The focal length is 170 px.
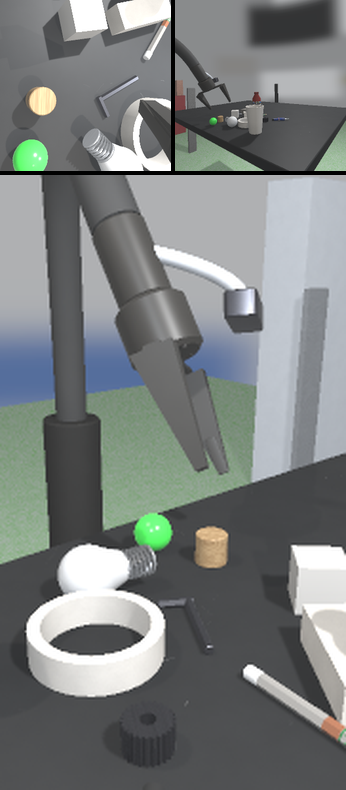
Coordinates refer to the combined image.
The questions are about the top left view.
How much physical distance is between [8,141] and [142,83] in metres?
0.20

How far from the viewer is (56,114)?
210 millimetres

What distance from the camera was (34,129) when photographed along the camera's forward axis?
0.20 meters

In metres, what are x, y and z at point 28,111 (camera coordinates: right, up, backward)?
(-0.066, -0.030, -0.195)

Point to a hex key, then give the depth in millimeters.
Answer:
[113,93], 238 millimeters

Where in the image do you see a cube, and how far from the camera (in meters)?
(82, 17), 0.182 meters

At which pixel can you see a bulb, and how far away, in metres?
(114, 162), 0.200 metres

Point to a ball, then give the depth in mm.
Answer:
[29, 158], 164 mm

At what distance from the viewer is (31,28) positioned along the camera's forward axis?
0.20m

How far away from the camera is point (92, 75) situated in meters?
0.23

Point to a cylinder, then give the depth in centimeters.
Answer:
(41, 100), 17.4 centimeters

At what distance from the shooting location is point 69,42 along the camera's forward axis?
0.22m

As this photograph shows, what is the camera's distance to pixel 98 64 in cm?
23.7

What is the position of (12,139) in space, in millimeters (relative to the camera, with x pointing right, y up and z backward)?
(-80, -59, -188)

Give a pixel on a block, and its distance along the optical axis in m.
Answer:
(138, 13), 0.232 m

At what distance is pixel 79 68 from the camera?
224 millimetres

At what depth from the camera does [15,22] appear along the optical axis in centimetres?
18.8
